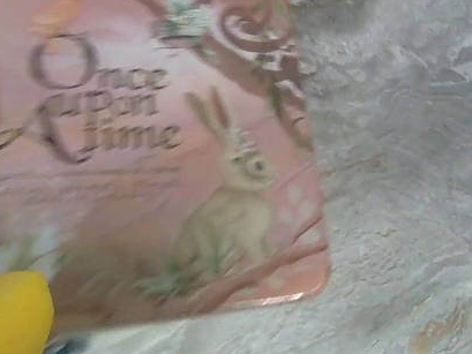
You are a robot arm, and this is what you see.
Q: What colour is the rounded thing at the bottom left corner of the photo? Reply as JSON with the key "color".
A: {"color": "yellow"}
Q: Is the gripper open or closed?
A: Can't tell from this view
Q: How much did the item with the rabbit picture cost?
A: The photo doesn't show a price, so I can't tell what it cost.
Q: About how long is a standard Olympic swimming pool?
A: An Olympic swimming pool is 50 metres long.
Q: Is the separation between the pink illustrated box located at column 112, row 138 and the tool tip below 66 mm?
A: nope
